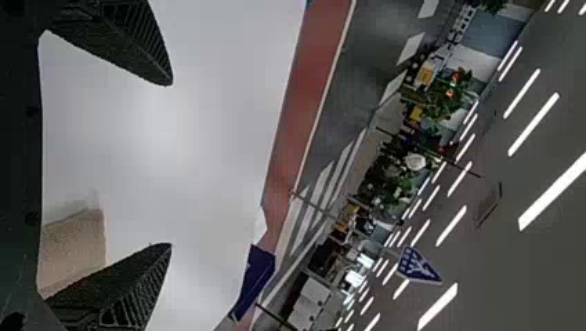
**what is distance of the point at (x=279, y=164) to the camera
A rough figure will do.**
Estimated at 3.4 m.

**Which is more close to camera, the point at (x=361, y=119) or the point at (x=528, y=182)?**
The closer one is the point at (x=528, y=182).

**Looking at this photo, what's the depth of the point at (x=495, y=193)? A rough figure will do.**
It's about 5.2 m away.

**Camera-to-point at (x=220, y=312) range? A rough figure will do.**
The depth is 0.9 m.

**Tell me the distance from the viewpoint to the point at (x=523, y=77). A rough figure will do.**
That's 7.7 m.

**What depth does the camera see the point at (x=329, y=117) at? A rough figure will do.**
4.1 m from the camera.

